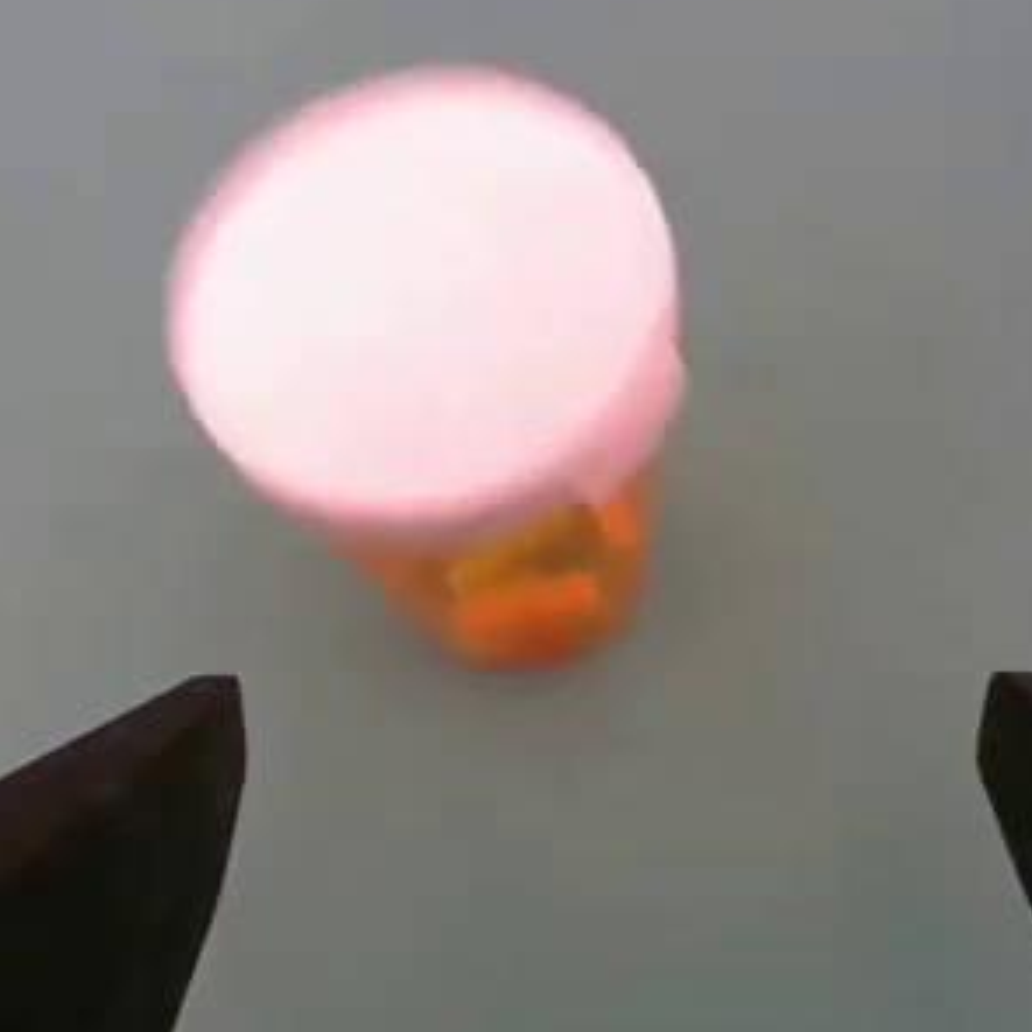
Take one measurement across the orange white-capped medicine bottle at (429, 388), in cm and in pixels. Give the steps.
True size: about 4.4 cm
Edge pixels: (314, 526), (628, 154)
Size in the image = sqrt((628 - 314)^2 + (526 - 154)^2) = 487 px
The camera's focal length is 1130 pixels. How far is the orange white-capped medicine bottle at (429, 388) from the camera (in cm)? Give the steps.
Distance from the camera = focal length * true size / size in the image = 1130 * 4.4 / 487 = 10.2 cm
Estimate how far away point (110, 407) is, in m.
0.177
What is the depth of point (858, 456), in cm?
15.8
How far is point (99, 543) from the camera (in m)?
0.169
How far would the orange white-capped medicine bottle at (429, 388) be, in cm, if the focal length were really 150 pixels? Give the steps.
Distance from the camera = focal length * true size / size in the image = 150 * 4.4 / 487 = 1.4 cm
